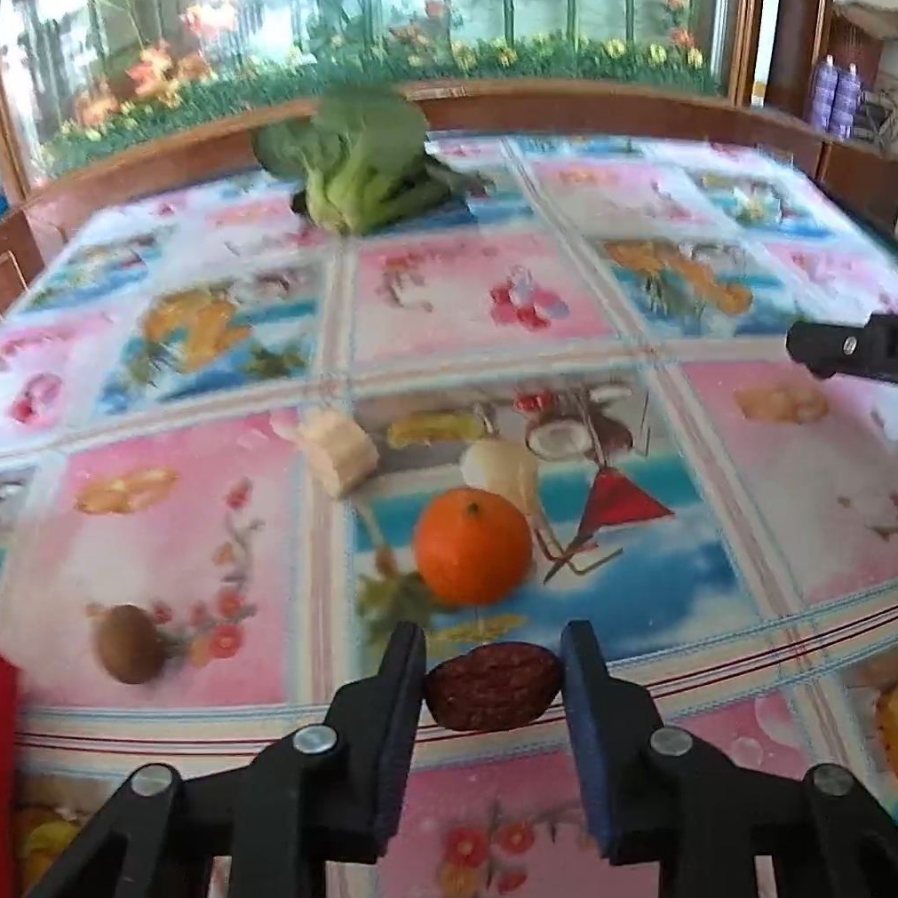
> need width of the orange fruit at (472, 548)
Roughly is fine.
Probably around 32 mm.
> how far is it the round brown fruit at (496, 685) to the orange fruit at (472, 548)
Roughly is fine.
I'd say 39 mm.
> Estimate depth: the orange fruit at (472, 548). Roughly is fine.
I'd estimate 141 mm.
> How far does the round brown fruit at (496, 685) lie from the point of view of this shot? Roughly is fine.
Estimated at 114 mm.
